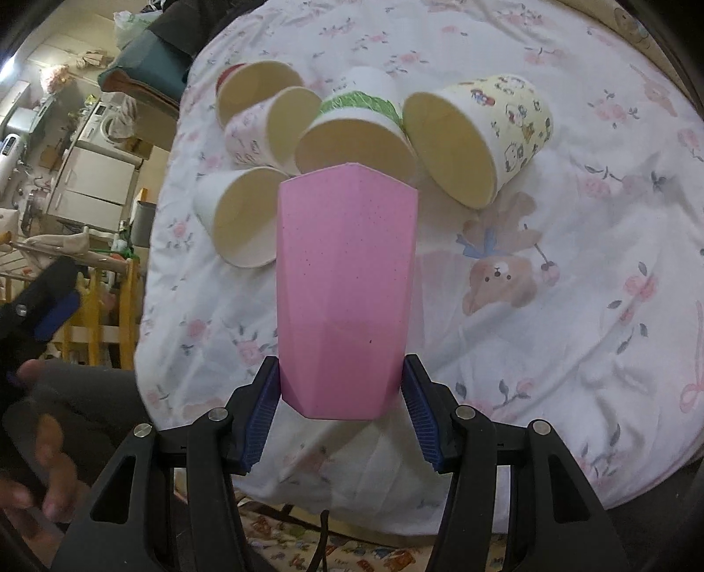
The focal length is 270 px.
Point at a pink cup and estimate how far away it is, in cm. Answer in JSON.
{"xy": [346, 237], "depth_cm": 9.3}
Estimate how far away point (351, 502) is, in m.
0.142
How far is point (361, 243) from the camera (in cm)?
9.4
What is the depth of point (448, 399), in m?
0.079
